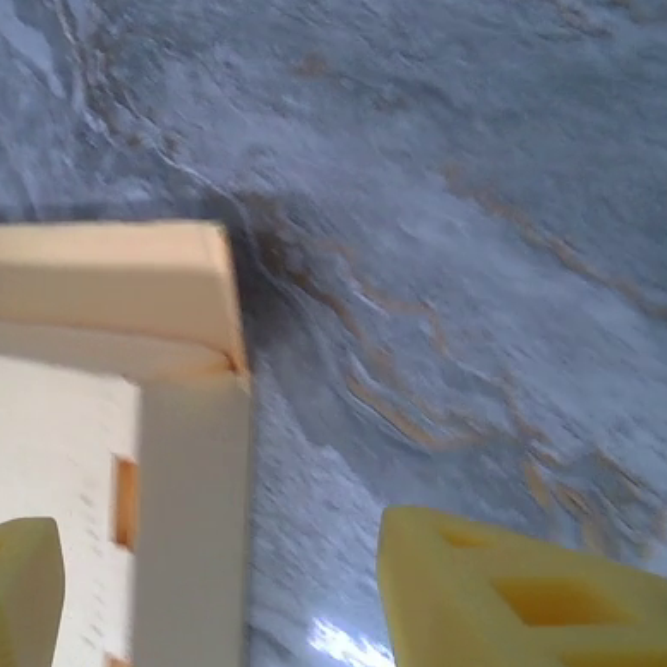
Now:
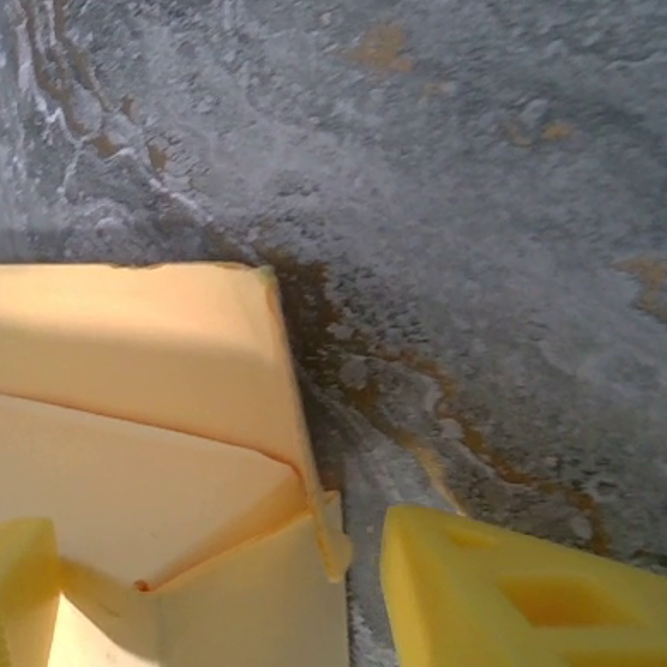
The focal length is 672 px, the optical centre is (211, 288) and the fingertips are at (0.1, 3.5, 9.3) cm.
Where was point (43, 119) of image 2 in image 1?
[89, 128]
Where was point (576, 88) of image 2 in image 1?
[410, 79]
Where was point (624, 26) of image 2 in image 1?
[432, 47]
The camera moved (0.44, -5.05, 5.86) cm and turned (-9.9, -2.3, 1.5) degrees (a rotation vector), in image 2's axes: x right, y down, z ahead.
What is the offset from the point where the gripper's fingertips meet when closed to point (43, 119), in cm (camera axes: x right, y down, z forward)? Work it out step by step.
In image 1: (89, 128)
Lens distortion: small
Corrected for the turn = (89, 128) rotated by (9.9, 2.3, -1.5) degrees = (105, 3)
Disparity in y = 3 - 119 = -116 px
Pixels from centre = 3 - 288 = -285 px
Depth = (focal length · move down - pixels from centre · move ahead) / disparity = (672 · (-5.05) - (-285) · 5.86) / (-116) = (-3393.6 - (-1670.1)) / (-116) = -1723.5 / (-116) = 14.9 cm
Right of the camera = (x - centre x) · depth / focal length = (43 - 211) · 14.9 / 672 = -3.7 cm
Down from the camera = (y - centre y) · depth / focal length = (119 - 288) · 14.9 / 672 = -3.7 cm
From the fingertips = (right, down, depth) - fingertips = (-3.7, -3.7, 14.9) - (0.1, 3.5, 9.3) = (-3.8, -7.2, 5.6) cm
Between the fingers? no
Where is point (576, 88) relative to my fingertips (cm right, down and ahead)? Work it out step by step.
In image 1: (410, 79)
Lens distortion: small
Corrected for the turn = (410, 79) rotated by (9.9, 2.3, -1.5) degrees = (448, -67)
Disparity in y = -67 - 88 = -155 px
Pixels from centre = -67 - 288 = -355 px
Depth = (focal length · move down - pixels from centre · move ahead) / disparity = (672 · (-5.05) - (-355) · 5.86) / (-155) = (-3393.6 - (-2080.3)) / (-155) = -1313.3 / (-155) = 8.5 cm
Right of the camera = (x - centre x) · depth / focal length = (576 - 211) · 8.5 / 672 = 4.6 cm
Down from the camera = (y - centre y) · depth / focal length = (88 - 288) · 8.5 / 672 = -2.5 cm
From the fingertips = (right, down, depth) - fingertips = (4.6, -2.5, 8.5) - (0.1, 3.5, 9.3) = (4.5, -6.0, -0.8) cm
Between the fingers? no
